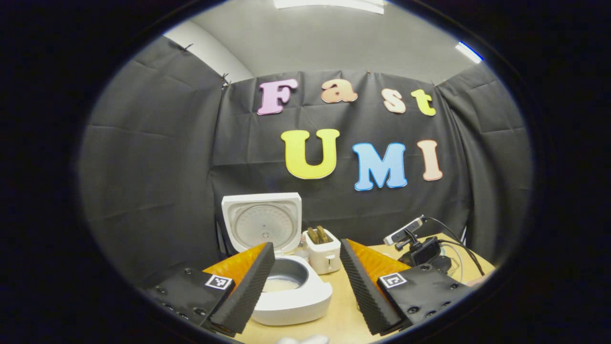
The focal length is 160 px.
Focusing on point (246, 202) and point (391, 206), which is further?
point (391, 206)

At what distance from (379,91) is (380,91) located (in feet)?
0.042

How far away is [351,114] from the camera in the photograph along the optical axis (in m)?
0.910

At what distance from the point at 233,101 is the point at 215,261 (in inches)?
51.91

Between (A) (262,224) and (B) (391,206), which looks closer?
(A) (262,224)

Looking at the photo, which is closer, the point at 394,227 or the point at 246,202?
the point at 246,202

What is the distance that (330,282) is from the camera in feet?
1.599

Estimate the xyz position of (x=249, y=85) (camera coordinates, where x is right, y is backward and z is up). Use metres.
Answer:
(-0.432, -0.955, 0.793)

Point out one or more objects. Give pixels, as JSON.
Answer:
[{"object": "table", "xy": [343, 311]}]

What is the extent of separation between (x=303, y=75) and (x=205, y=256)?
1.616m

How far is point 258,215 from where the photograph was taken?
1.478 ft

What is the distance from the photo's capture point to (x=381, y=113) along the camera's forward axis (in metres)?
0.882

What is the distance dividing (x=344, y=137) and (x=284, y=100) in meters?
0.513

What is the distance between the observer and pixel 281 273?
508 mm

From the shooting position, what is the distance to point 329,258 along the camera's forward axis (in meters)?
0.533

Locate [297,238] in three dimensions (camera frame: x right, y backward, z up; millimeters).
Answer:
(-28, -517, -271)

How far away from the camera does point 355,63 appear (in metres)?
1.605

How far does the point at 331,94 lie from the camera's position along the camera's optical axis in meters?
0.939
